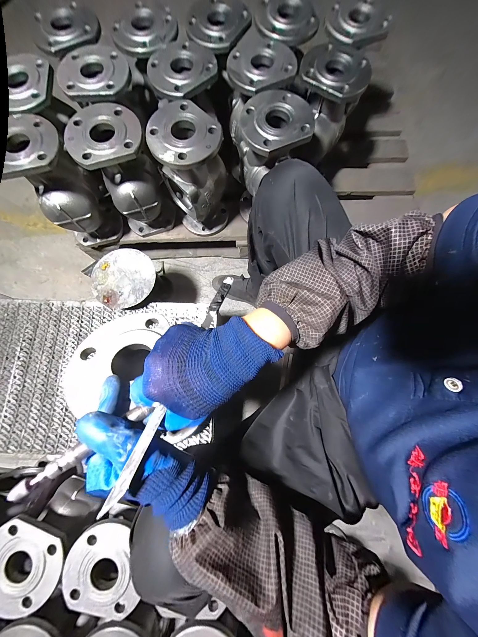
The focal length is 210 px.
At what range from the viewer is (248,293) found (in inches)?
28.69

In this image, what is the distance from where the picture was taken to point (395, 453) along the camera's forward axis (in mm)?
192

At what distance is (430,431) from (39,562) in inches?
27.63

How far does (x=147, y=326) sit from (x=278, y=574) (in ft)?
0.991

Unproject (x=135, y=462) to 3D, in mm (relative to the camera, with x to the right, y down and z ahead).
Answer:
(-91, 127, 183)

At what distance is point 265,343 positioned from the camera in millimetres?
194

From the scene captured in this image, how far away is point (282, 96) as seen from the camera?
0.443 meters

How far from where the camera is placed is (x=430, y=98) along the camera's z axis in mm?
879

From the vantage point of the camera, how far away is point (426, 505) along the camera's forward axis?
15.2cm

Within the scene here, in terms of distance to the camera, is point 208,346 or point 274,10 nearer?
point 208,346

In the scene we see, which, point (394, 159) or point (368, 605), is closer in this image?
point (368, 605)

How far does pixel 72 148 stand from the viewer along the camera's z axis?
42.7 centimetres

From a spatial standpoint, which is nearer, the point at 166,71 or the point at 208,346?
the point at 208,346

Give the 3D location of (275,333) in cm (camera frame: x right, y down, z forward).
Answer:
(3.7, 1.5, 21.4)

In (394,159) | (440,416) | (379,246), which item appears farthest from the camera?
(394,159)

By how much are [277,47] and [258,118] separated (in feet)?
0.657

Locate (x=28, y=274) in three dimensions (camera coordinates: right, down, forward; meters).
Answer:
(-0.805, -0.168, 0.795)

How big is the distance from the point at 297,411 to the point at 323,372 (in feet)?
0.274

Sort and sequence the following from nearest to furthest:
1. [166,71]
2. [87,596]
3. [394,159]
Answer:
[87,596] < [166,71] < [394,159]

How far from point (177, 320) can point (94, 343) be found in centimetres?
29.0

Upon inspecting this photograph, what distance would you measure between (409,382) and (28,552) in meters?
0.725

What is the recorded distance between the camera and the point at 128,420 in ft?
0.672

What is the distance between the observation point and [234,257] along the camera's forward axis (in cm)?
82.6
